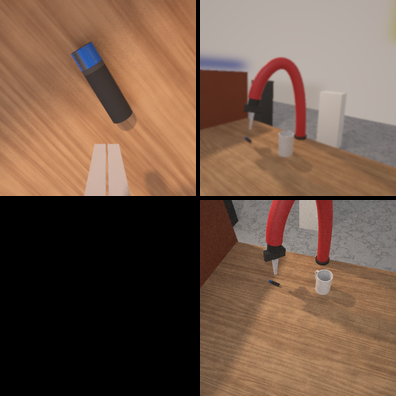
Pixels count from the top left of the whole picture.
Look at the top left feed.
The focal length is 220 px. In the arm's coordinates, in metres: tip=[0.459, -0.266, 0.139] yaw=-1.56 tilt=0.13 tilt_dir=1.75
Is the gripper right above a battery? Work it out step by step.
Battery: at (102, 83)
Spot straight below the gripper: (117, 100)
Offset right in the image ≈ -0.011 m
Offset up in the image ≈ 0.014 m
Image right, in the arm's axes = (cos(yaw), sin(yaw)) = (cos(-1.56), sin(-1.56)) = (0.011, -1.000)
Image up, in the arm's axes = (-sin(yaw), cos(yaw)) = (1.000, 0.011)
Move = offset right * image right + offset up * image up = -0.011 * (0.011, -1.000) + 0.014 * (1.000, 0.011) = (0.014, 0.011) m
Goal = tip + move = (0.459, -0.266) + (0.014, 0.011) = (0.473, -0.255) m
Length of the move = sqrt(0.014^2 + 0.011^2) = 0.018 m
Lined up (within 0.02 m)? 0.018 < 0.02, so yes
